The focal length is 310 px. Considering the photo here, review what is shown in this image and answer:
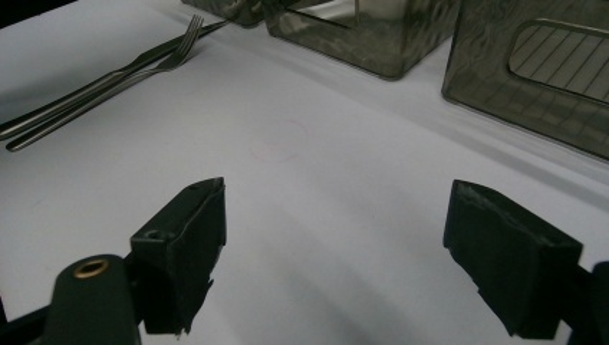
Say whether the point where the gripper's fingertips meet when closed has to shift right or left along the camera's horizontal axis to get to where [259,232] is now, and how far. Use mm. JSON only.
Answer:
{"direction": "left", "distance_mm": 33}

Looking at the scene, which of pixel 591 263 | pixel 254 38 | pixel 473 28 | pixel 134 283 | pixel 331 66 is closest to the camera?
pixel 134 283

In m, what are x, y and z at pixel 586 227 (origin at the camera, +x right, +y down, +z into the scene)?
(0.128, 0.025, 0.141)

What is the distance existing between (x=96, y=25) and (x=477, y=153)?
1.480 ft

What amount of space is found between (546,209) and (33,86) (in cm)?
42.9

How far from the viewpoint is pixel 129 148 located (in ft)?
0.739

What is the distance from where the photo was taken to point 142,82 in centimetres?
28.3

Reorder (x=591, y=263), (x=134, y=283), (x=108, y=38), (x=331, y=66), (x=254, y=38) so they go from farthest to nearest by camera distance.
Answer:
(x=108, y=38) → (x=254, y=38) → (x=331, y=66) → (x=591, y=263) → (x=134, y=283)

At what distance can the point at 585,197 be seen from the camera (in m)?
0.150

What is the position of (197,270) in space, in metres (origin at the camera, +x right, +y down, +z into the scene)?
(-0.025, 0.023, 0.072)

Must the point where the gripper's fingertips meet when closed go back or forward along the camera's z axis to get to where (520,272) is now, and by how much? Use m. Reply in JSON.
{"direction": "back", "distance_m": 0.046}

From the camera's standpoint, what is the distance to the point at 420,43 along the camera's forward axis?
0.742 ft

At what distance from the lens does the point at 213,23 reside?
335mm

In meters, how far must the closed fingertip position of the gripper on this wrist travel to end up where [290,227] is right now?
0.059

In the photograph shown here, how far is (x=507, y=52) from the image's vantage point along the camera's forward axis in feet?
0.533

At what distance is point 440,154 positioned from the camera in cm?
18.0

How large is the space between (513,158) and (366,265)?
10.3 cm

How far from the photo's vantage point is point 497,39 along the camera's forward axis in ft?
0.533

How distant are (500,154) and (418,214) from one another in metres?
0.063

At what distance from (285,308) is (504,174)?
132mm

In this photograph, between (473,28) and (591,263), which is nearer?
(591,263)

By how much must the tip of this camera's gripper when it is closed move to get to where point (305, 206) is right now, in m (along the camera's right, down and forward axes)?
(-0.008, 0.012, 0.059)

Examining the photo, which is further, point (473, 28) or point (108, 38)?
point (108, 38)

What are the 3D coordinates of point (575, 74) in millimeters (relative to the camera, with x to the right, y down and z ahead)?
(176, -64, 201)

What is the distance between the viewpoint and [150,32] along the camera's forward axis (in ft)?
1.156

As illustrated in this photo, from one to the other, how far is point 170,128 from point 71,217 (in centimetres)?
8.6

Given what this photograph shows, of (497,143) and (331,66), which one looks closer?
(497,143)
